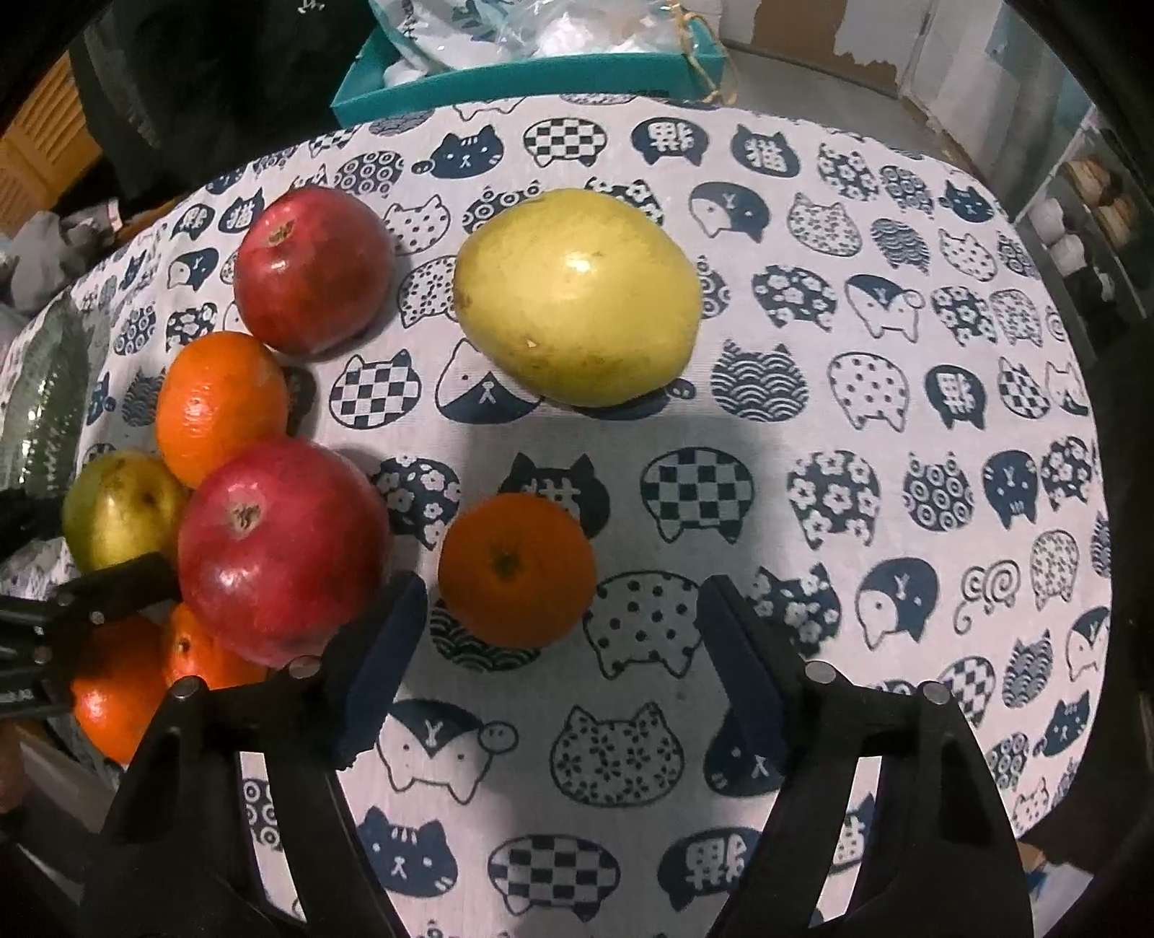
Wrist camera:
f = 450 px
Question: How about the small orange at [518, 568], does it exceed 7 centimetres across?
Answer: No

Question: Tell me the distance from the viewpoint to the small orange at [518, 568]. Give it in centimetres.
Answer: ~10.8 centimetres

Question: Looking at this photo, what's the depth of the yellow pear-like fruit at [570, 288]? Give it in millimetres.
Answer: ~110 millimetres

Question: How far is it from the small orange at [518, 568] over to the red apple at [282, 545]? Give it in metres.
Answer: ~0.061 metres

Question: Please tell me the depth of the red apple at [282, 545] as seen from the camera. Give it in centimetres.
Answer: ~9.5 centimetres

